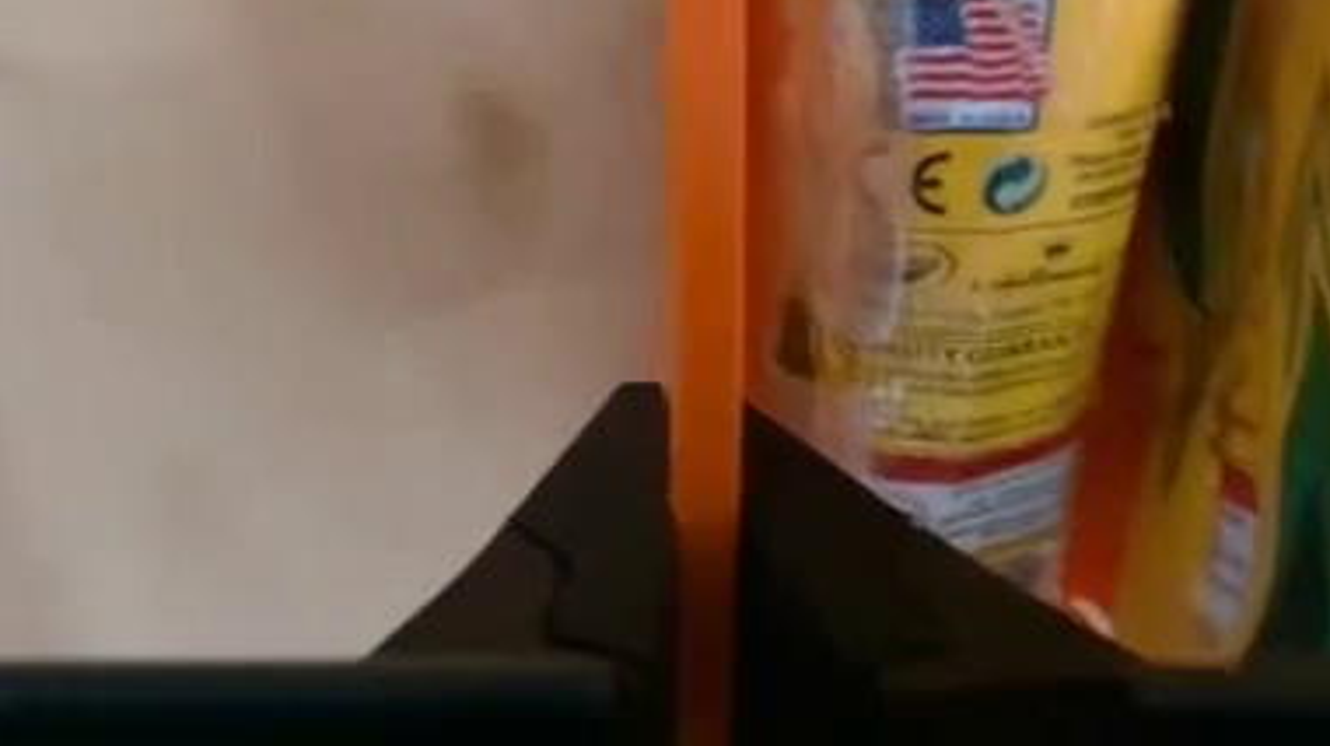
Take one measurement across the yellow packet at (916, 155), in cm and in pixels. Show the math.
Actual span ≈ 3.1 cm
Opposite edges: (791, 127), (1132, 205)
Apparent span = √((1132 - 791)² + (205 - 127)²) = 350 px
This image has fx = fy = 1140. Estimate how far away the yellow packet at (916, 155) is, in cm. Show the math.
Distance from the camera = focal length × actual span / apparent span = 1140 × 3.1 / 350 = 10.1 cm
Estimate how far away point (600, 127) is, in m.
0.138
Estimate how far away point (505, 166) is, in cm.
13.8
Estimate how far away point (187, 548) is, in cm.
14.7
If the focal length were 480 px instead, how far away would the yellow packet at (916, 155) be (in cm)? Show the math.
Distance from the camera = focal length × actual span / apparent span = 480 × 3.1 / 350 = 4.3 cm
